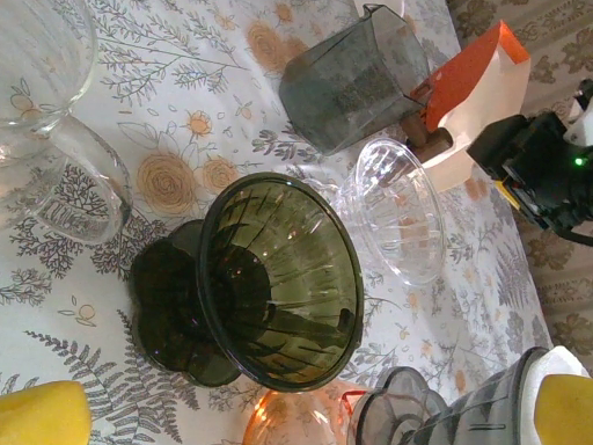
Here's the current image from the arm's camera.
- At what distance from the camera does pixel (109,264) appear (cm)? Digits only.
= 24.0
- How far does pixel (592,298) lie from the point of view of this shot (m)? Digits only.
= 0.692
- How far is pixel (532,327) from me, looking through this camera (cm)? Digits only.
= 63.7
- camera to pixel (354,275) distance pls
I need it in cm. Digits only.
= 25.2
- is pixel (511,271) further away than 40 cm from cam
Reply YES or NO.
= YES
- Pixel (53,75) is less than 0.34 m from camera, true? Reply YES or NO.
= YES
